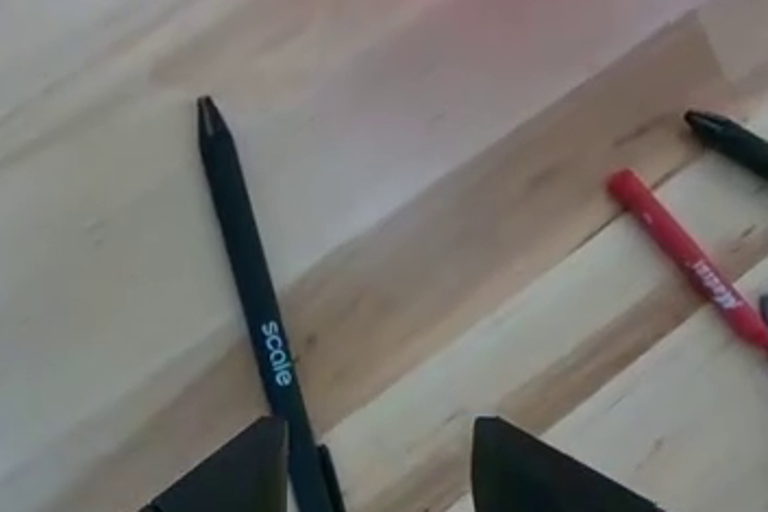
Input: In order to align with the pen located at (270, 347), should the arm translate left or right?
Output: Left
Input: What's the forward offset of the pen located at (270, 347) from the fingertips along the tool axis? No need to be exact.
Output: 9 centimeters
